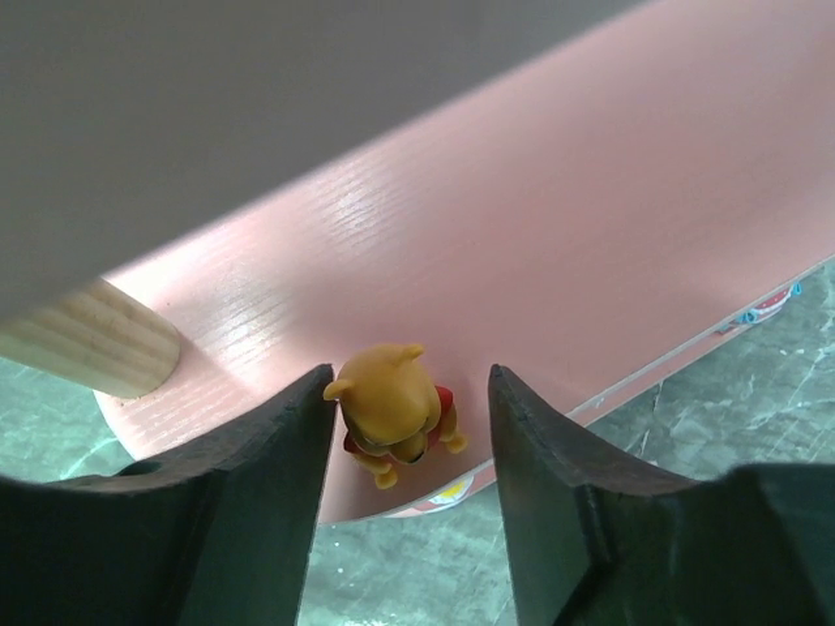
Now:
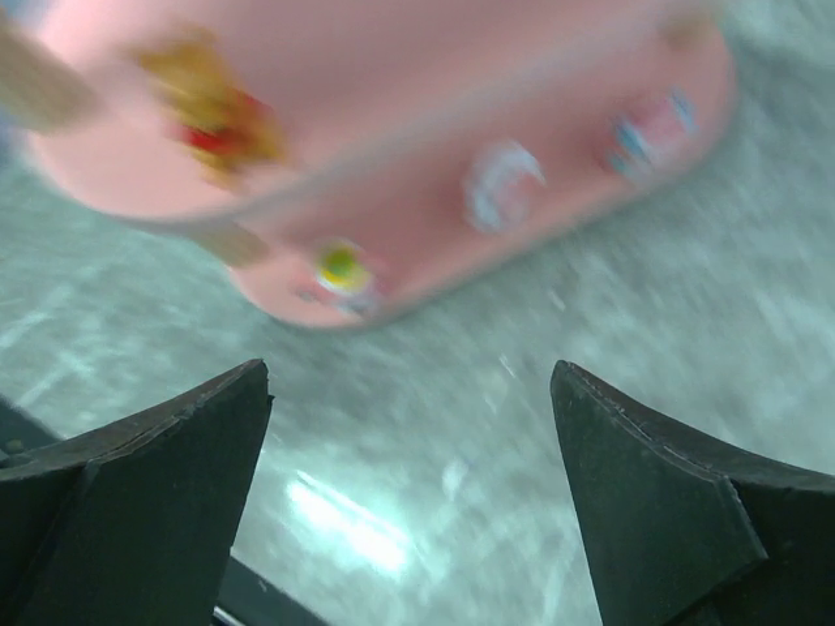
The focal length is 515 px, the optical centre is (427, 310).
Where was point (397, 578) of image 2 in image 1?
out of view
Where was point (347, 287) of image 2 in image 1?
[454, 497]
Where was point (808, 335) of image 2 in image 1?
out of view
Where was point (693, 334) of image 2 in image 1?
hidden
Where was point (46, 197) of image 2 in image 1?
hidden
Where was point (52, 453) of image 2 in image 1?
on the gripper
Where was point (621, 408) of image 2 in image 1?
on the gripper
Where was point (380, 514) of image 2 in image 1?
out of view
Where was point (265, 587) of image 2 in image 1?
out of view
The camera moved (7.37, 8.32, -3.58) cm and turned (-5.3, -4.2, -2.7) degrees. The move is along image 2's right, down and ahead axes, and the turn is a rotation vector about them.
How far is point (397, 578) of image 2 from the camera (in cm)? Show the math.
Match in image 1: out of view, so can't triangulate
Estimated depth ≈ 32.3 cm
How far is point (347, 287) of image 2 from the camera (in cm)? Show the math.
Match in image 1: (454, 497)
Lens distortion: small
Corrected for the turn = (454, 497) rotated by (5.3, 4.2, 2.7) degrees = (483, 448)
Parallax in y = 448 - 287 = 161 px
Pixels from centre = 448 - 310 = 138 px
Depth = (focal length · move down - pixels from centre · move ahead) / parallax = (515 · 8.32 - 138 · (-3.58)) / 161 = (4284.8 - (-494.04)) / 161 = 4778.84 / 161 = 29.7 cm
